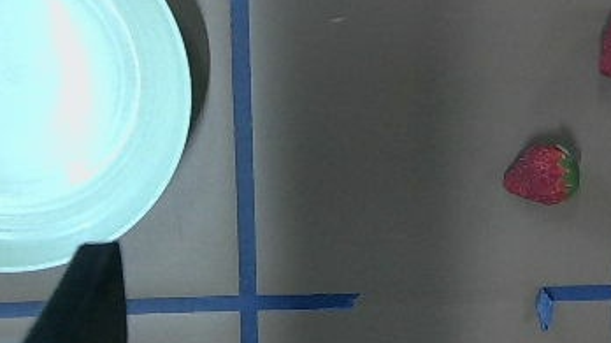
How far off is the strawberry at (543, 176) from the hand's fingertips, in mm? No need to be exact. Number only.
294
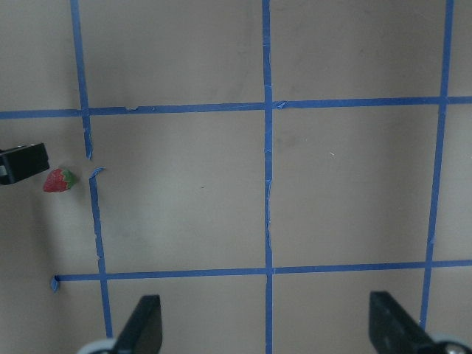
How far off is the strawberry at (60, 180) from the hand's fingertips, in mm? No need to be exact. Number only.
378
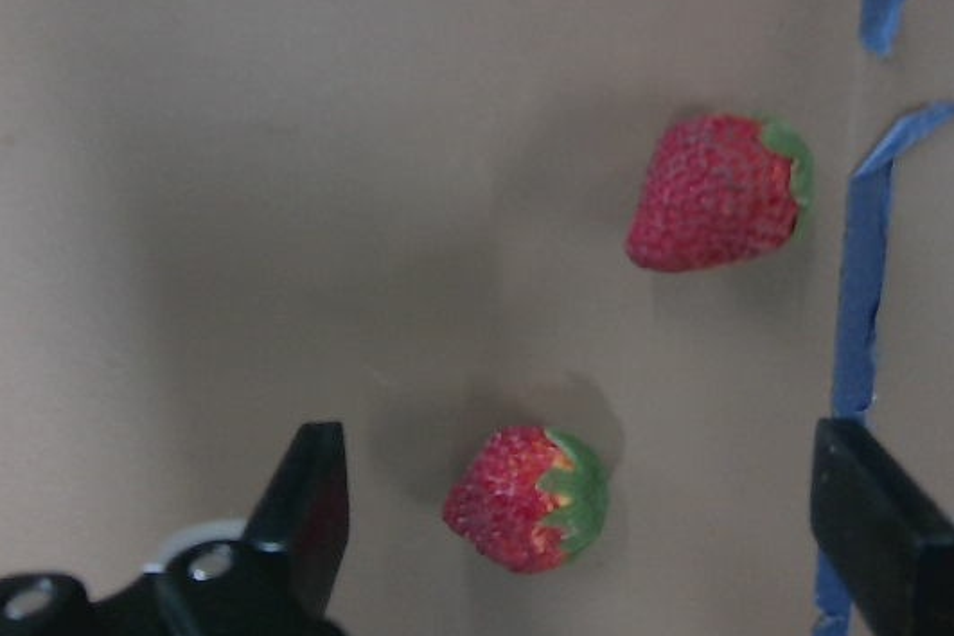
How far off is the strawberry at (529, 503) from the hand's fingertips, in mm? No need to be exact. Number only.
26
